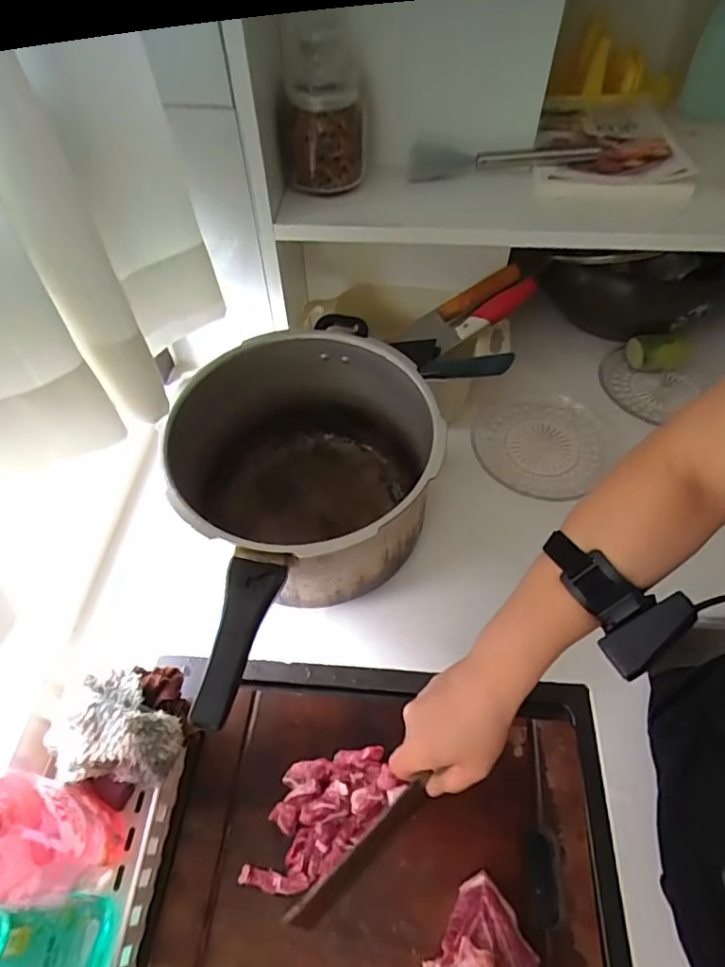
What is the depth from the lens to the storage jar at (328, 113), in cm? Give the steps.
Edge pixels: (322, 10), (322, 196)
Actual span across the view ≈ 20.0 cm
Span in the image = 196 - 10 = 186 px
Focal length ≈ 530 px
Depth = focal length * actual span / span in the image = 530 * 20.0 / 186 = 57.0 cm
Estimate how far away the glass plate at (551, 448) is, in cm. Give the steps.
Edge pixels: (472, 448), (614, 448)
Actual span across the view ≈ 19.9 cm
Span in the image = 614 - 472 = 142 px
Depth = focal length * actual span / span in the image = 530 * 19.9 / 142 = 74.3 cm
